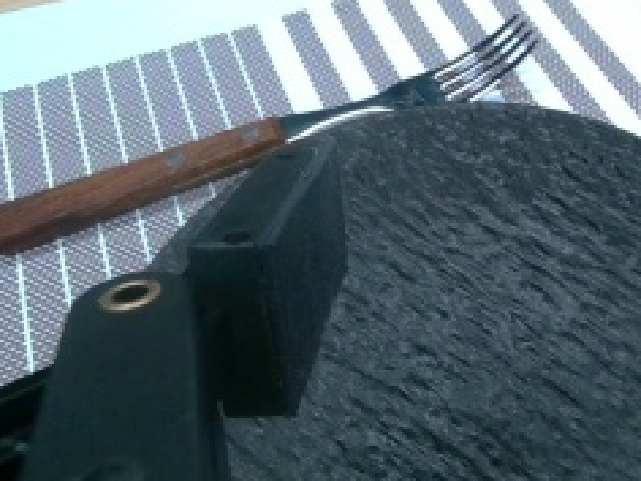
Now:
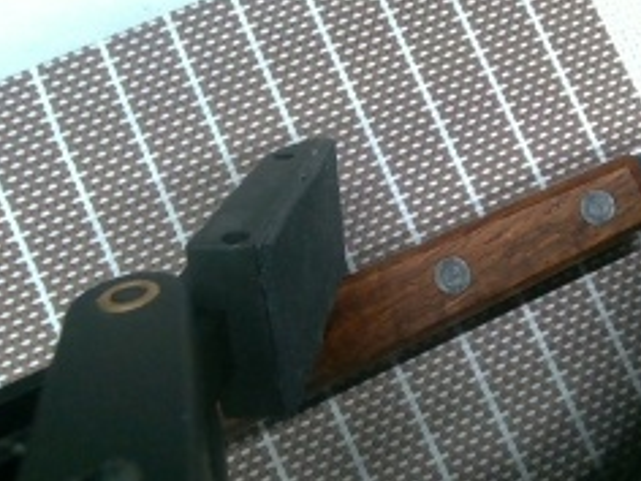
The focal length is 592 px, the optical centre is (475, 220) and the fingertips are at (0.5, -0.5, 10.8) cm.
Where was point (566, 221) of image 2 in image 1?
[233, 138]
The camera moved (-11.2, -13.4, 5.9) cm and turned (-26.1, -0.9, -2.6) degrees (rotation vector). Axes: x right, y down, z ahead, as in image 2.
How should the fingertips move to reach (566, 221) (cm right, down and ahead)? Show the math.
Same point in image 1: (233, 138)
Lens distortion: small
Corrected for the turn = (233, 138) rotated by (26.1, 0.9, 2.6) degrees = (209, -191)
Disparity in y = -191 - 221 = -412 px
Pixels from centre = -191 - 220 = -411 px
Depth = (focal length · move down - pixels from centre · move ahead) / disparity = (592 · (-13.4) - (-411) · 5.9) / (-412) = (-7932.8 - (-2424.9)) / (-412) = -5507.9 / (-412) = 13.4 cm
Right of the camera = (x - centre x) · depth / focal length = (566 - 475) · 13.4 / 592 = 2.1 cm
Down from the camera = (y - centre y) · depth / focal length = (221 - 220) · 13.4 / 592 = 0.0 cm
From the fingertips = (right, down, depth) - fingertips = (2.1, 0.0, 13.4) - (0.5, -0.5, 10.8) = (1.6, 0.5, 2.6) cm
Between the fingers? no
